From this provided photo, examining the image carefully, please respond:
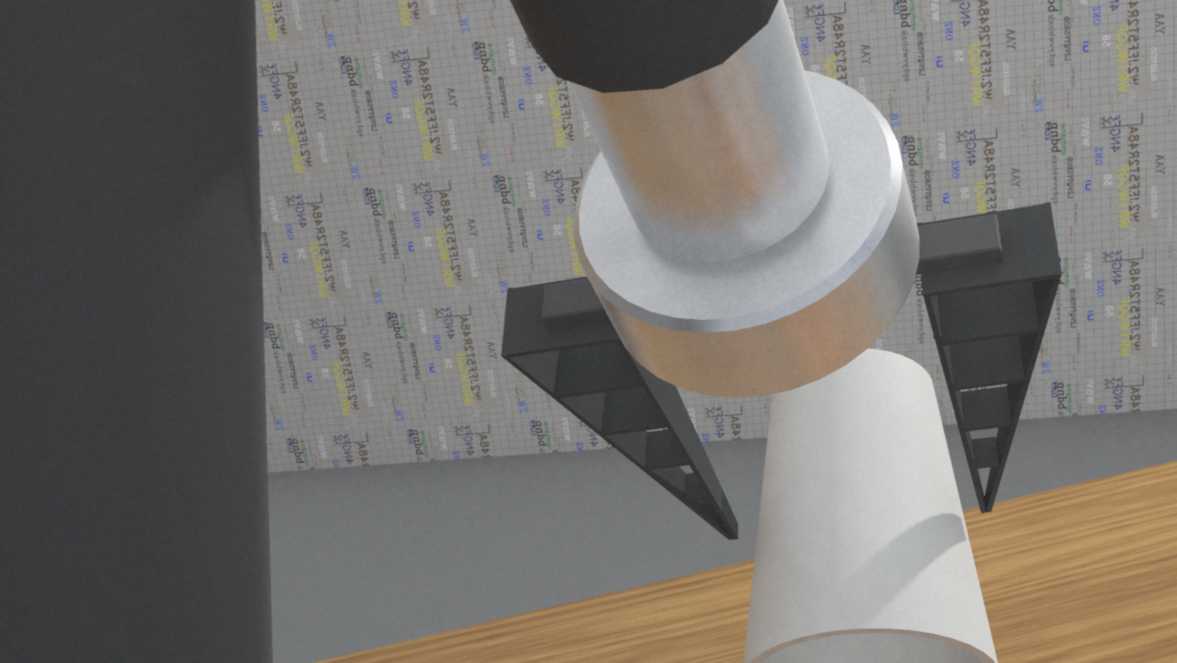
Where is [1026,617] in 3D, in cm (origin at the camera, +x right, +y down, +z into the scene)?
(21.7, 14.1, 77.8)

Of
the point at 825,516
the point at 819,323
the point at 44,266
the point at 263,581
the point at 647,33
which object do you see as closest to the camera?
the point at 44,266

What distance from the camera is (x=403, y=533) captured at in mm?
3020

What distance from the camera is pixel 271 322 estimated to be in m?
3.24

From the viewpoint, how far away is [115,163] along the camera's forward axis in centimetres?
20.9

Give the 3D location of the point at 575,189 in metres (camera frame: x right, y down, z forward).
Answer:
(-0.025, -0.277, 3.073)

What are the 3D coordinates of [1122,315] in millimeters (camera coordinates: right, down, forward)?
(1036, -30, 3048)

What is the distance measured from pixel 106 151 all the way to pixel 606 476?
295.3 cm

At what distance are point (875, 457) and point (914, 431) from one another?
0.061 ft

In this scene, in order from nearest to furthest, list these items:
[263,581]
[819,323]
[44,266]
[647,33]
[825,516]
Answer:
1. [44,266]
2. [263,581]
3. [647,33]
4. [819,323]
5. [825,516]

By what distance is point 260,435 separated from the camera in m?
0.24

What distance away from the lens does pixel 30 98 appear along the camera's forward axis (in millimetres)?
205

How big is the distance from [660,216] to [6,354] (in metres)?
0.15

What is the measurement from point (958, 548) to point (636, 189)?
18.3cm

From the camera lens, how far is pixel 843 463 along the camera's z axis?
1.516ft

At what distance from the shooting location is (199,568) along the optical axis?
225mm

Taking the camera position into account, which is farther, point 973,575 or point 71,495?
point 973,575

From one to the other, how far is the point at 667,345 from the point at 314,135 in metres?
2.83

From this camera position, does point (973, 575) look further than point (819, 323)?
Yes

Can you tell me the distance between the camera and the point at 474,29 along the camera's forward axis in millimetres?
2981

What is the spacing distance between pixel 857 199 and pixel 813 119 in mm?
22

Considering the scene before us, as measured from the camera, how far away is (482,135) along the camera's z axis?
10.018 feet

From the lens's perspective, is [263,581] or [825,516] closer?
[263,581]
